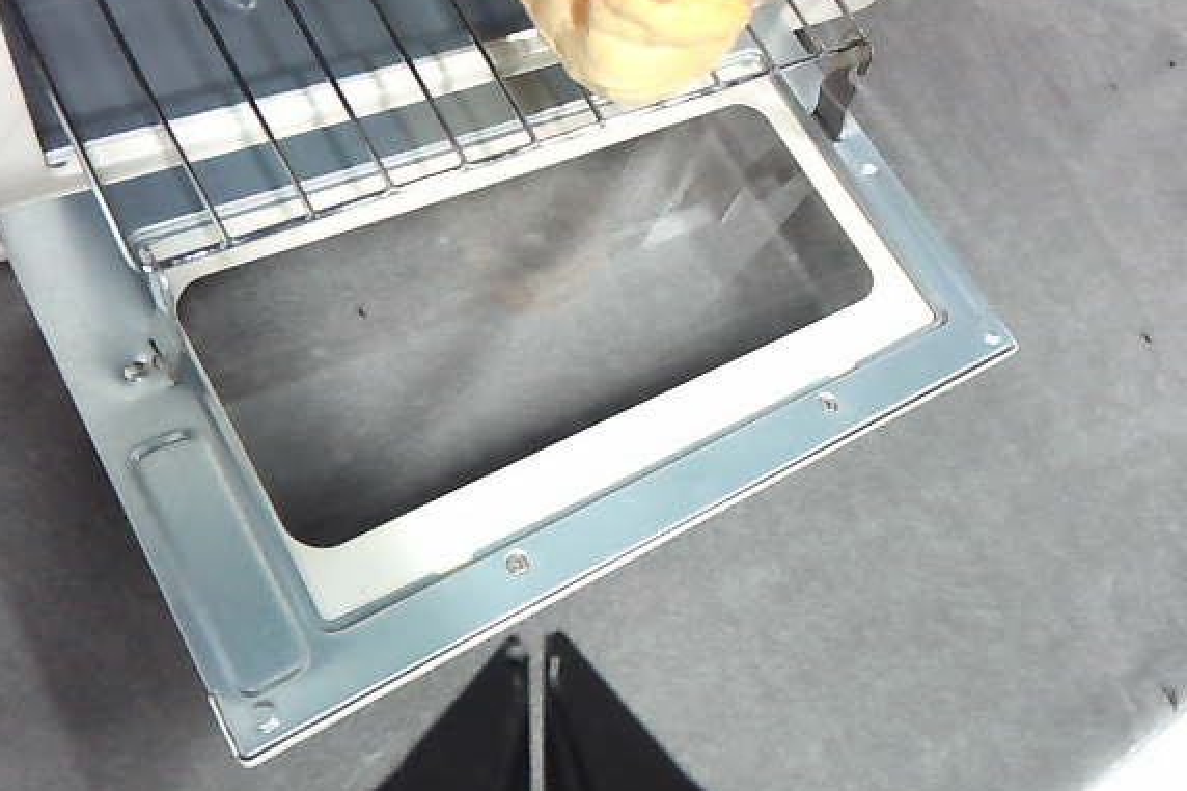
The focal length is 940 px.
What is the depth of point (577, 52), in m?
0.266
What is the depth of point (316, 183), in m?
0.291
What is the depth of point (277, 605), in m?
0.239
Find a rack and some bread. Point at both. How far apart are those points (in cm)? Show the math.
Rack: at (295, 123), depth ≈ 28.7 cm
Bread: at (640, 15), depth ≈ 24.6 cm
Difference in the image plane ≈ 10.1 cm
Depth difference = 28.7 - 24.6 = 4.1 cm
Distance = √(difference in the image plane² + depth difference²) = √(10.1² + 4.1²) = 10.9 cm
